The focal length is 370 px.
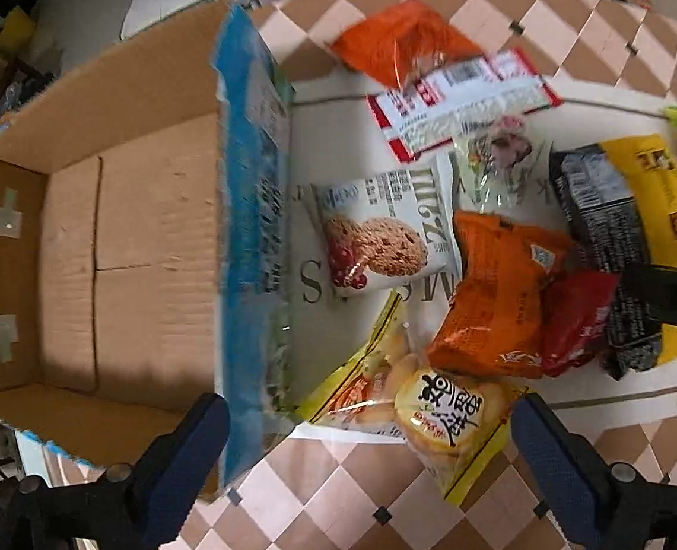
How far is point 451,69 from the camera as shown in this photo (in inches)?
8.81

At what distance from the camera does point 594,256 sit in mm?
172

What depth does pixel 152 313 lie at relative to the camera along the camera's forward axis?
25.6 centimetres

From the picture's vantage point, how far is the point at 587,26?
206 millimetres

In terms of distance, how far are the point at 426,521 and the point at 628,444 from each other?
0.16 m

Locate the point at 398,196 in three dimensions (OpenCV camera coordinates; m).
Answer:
(0.035, -0.047, 0.211)

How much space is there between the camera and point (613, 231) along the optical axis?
0.17 meters

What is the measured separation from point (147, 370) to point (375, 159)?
0.23 metres

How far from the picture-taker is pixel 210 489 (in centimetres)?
12.7

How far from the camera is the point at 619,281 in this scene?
0.16 meters

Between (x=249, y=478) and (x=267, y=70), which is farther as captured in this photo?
(x=249, y=478)

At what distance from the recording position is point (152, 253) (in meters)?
0.26

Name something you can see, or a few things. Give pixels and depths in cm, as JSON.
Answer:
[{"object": "orange pack", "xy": [503, 297], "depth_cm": 17.5}, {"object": "yellow-black bag", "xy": [639, 220], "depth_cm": 16.1}, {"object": "yellow rice-cracker pack", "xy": [426, 417], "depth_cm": 17.6}, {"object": "cookie pack", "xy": [384, 238], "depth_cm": 20.7}, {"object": "empty cardboard box", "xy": [129, 256], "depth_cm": 26.5}]

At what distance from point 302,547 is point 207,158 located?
0.30 meters

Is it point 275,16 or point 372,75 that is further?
point 275,16

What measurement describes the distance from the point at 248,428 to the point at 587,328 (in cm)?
18.0

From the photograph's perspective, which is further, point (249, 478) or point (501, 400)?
point (249, 478)

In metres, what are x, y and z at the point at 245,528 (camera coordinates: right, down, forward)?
(-0.079, 0.200, 0.234)
